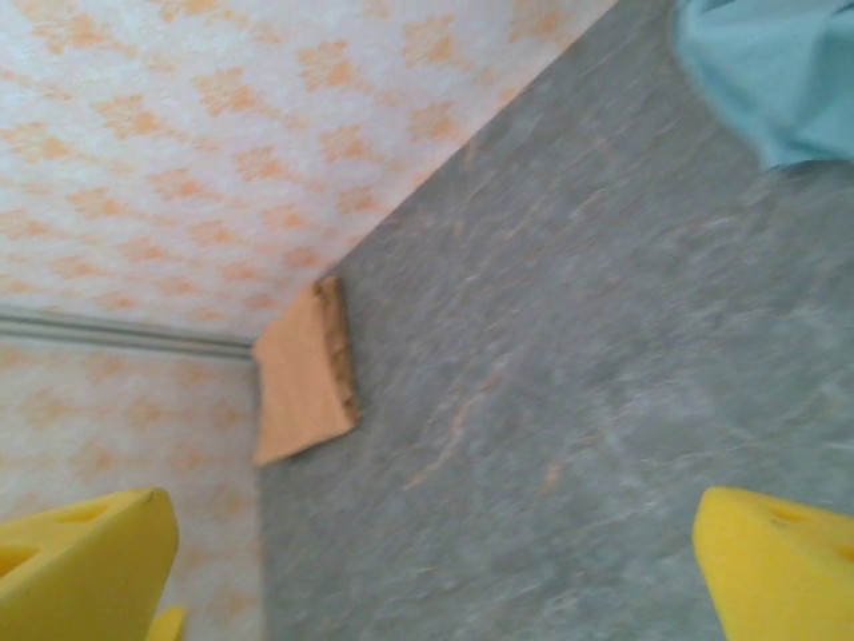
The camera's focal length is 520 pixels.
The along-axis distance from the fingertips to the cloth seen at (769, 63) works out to 22.6 cm.
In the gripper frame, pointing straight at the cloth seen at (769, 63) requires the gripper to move up.
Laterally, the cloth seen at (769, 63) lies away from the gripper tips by 17.2 cm to the right.
